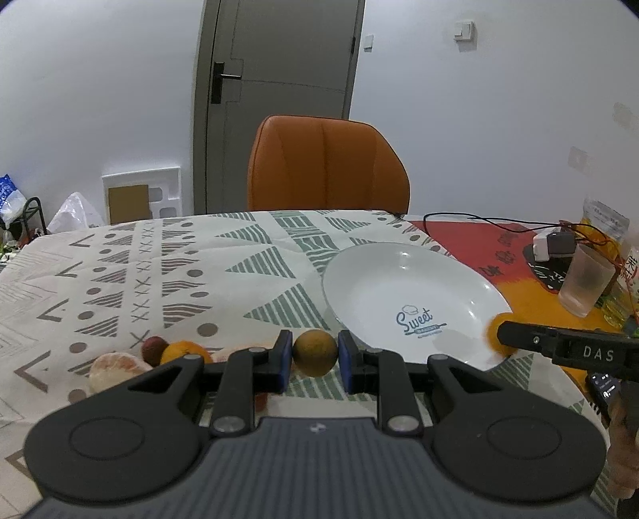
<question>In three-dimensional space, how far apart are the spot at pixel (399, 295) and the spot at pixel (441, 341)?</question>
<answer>Going straight from the spot at pixel (399, 295) to the spot at pixel (441, 341) covers 7.7cm.</answer>
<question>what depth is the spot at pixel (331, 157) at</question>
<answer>The spot at pixel (331, 157) is at a depth of 77.9cm.</answer>
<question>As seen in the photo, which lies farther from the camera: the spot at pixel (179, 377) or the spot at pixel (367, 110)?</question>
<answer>Seen from the camera, of the spot at pixel (179, 377) and the spot at pixel (367, 110) the further one is the spot at pixel (367, 110).</answer>
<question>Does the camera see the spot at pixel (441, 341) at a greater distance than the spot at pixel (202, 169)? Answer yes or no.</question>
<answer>no</answer>
